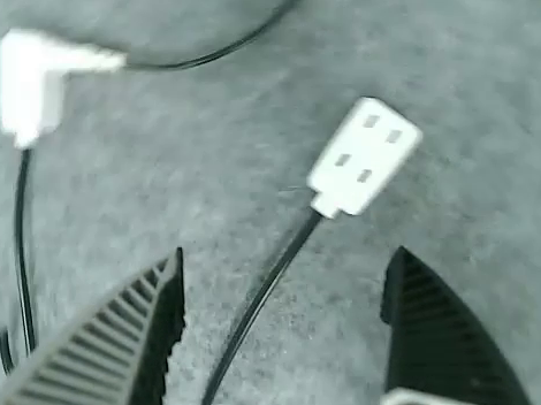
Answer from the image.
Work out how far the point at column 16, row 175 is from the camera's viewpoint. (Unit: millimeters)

280 millimeters.

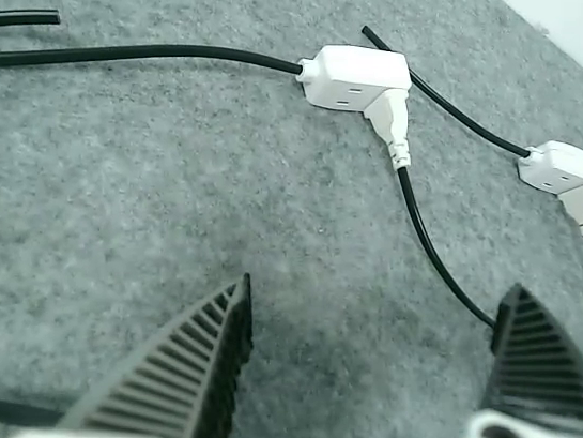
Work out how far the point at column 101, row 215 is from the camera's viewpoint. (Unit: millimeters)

162 millimeters.

